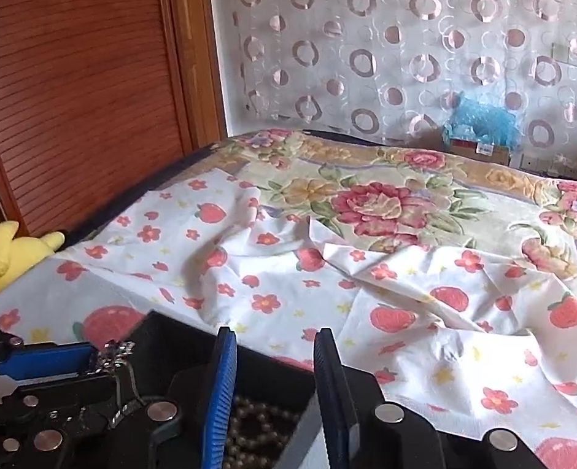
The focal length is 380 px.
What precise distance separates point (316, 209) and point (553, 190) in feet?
2.50

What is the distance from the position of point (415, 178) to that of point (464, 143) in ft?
2.32

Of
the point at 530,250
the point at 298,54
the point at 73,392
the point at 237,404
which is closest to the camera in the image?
the point at 73,392

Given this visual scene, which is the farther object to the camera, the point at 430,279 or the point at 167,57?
the point at 167,57

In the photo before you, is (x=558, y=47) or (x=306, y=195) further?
(x=558, y=47)

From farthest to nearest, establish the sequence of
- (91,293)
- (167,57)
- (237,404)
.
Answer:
(167,57) → (91,293) → (237,404)

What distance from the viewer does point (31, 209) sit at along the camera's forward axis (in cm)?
80.5

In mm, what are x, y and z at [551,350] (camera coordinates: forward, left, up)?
(485, -429, -182)

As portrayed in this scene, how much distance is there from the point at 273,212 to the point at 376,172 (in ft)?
1.24

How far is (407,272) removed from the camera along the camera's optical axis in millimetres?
742

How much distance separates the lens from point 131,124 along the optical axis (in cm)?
106.8

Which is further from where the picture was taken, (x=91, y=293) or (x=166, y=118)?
(x=166, y=118)

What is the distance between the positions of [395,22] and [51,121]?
5.160 feet

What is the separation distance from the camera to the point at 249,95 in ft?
7.13

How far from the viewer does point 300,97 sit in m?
2.05

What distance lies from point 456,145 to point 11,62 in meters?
1.72

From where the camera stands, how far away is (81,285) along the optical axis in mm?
360

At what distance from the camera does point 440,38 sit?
5.094 feet

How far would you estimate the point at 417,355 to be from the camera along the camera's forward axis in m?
0.48

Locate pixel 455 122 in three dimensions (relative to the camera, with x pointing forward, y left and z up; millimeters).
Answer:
(1705, -837, 562)

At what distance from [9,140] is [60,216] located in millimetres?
264

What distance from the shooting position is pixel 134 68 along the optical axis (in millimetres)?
1019

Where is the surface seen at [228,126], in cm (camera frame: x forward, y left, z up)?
(234.9, 38.1, 69.4)
